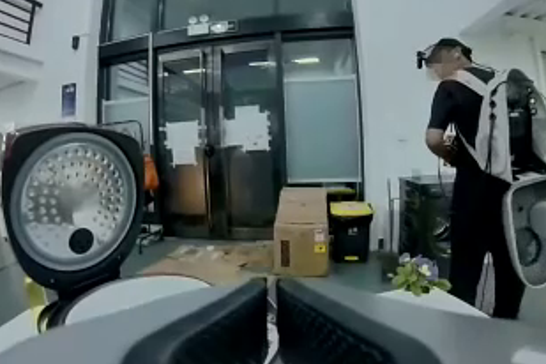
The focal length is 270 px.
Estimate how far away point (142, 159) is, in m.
0.49
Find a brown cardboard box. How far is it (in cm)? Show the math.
Location: (303, 218)
Edge pixels: (274, 232), (327, 232)
Size in pixels = 327 - 274 = 53 px
True size ~ 45.6 cm
Depth = focal length * true size / size in pixels = 270 * 45.6 / 53 = 232.3 cm
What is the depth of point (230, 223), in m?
3.25
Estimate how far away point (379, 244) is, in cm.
267.5
